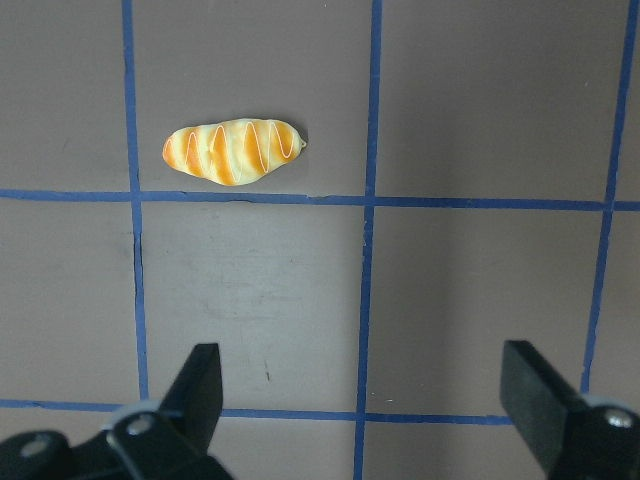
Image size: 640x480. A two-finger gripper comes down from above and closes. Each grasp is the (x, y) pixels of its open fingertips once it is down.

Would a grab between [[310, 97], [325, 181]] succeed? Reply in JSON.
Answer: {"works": false, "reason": "misses"}

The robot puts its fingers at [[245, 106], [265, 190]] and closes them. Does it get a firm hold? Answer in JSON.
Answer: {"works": true}

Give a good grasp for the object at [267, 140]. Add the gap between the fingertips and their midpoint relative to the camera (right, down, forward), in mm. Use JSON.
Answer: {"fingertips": [[227, 111], [243, 194]], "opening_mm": 81, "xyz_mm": [-90, -83, 457]}

